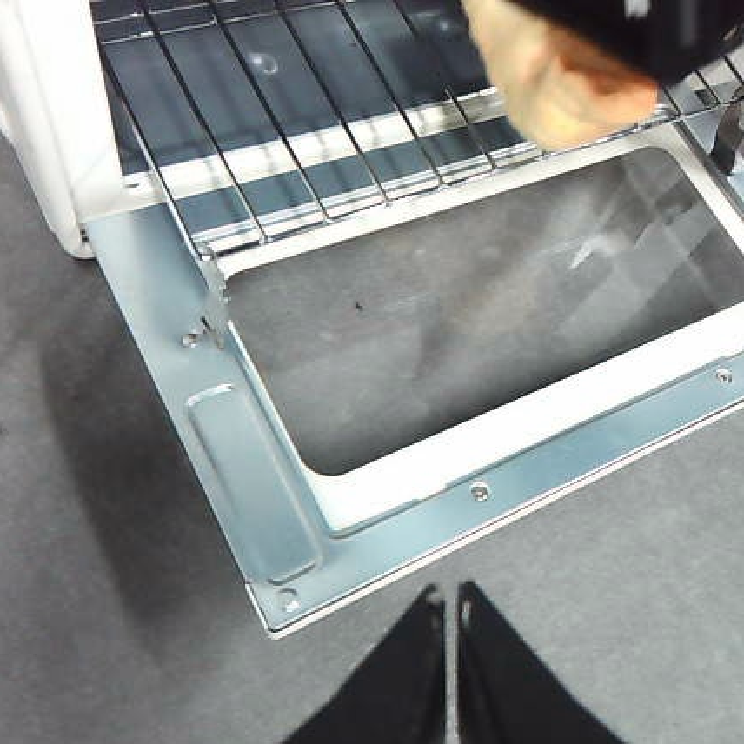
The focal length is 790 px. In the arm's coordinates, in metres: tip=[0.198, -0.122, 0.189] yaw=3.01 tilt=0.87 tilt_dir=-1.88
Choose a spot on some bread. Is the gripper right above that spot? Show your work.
Bread: at (562, 79)
Spot straight below the gripper: (354, 719)
Gap right in the image ≈ 0.046 m
Gap up in the image ≈ 0.182 m
Image right, in the arm's axes = (cos(yaw), sin(yaw)) = (cos(3.01), sin(3.01)) = (-0.991, 0.131)
Image up, in the arm's axes = (-sin(yaw), cos(yaw)) = (-0.131, -0.991)
Move = gap right × image right + gap up × image up = 0.046 × (-0.991, 0.131) + 0.182 × (-0.131, -0.991) = (-0.069, -0.174) m
Target = tip + move = (0.198, -0.122) + (-0.069, -0.174) = (0.129, -0.296) m
Distance to move = √((-0.069)² + (-0.174)²) = 0.187 m
Lined up (within 0.02 m)? 0.187 ≥ 0.02, so no
